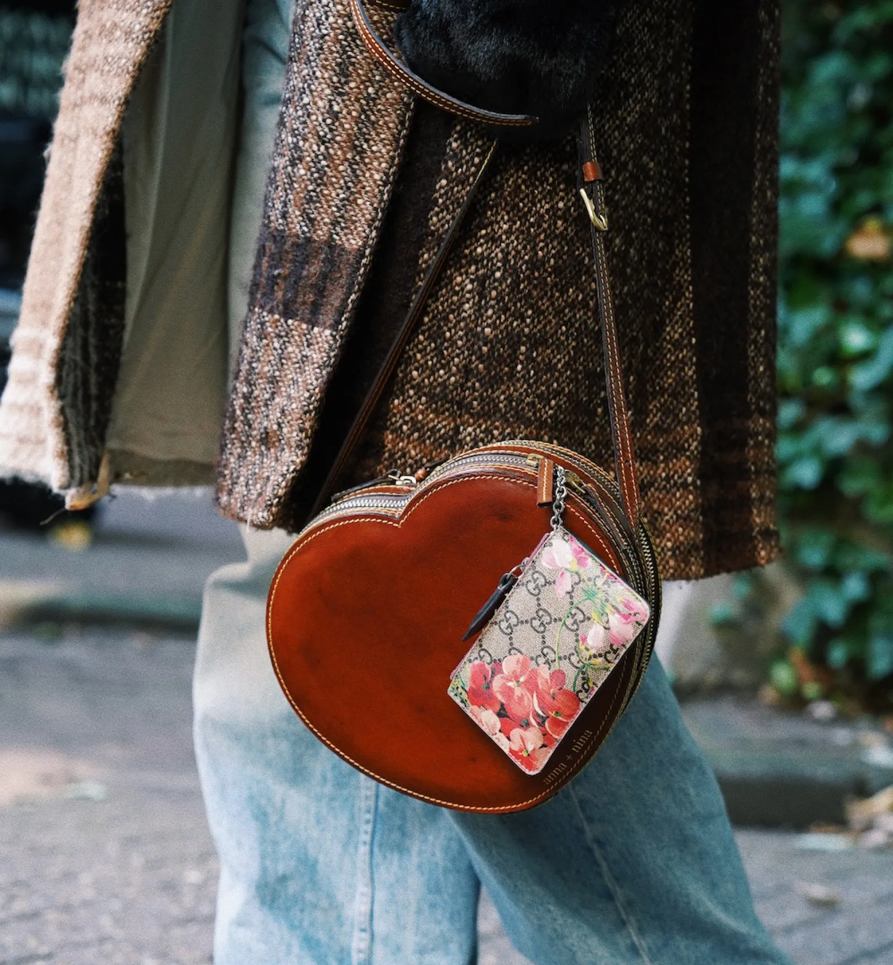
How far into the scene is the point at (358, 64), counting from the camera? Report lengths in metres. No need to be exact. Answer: 1.03 m, roughly.
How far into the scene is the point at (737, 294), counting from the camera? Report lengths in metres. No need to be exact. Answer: 1.15 m, roughly.
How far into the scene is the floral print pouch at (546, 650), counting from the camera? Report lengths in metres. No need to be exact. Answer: 0.98 m, roughly.
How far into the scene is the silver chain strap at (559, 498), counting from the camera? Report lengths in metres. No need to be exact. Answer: 0.97 m, roughly.
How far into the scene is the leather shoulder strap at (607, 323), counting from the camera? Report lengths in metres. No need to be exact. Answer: 1.03 m, roughly.
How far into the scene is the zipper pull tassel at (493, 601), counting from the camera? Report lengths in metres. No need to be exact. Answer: 0.99 m, roughly.
